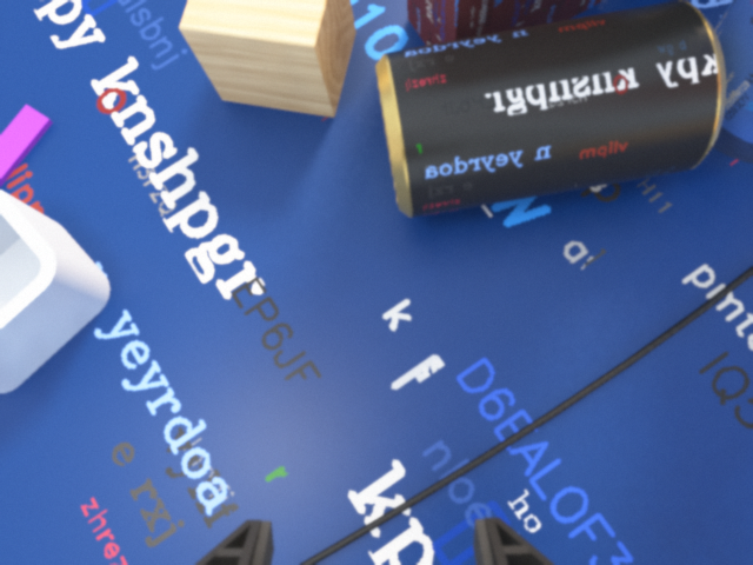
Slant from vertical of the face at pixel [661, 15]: 63 deg
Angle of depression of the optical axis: 75 deg
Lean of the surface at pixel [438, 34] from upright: 0 deg
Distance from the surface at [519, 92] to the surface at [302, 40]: 0.087m
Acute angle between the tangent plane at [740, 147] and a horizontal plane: 90 deg
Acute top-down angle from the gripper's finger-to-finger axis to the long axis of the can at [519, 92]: 8 deg
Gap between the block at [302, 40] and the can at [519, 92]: 0.023m
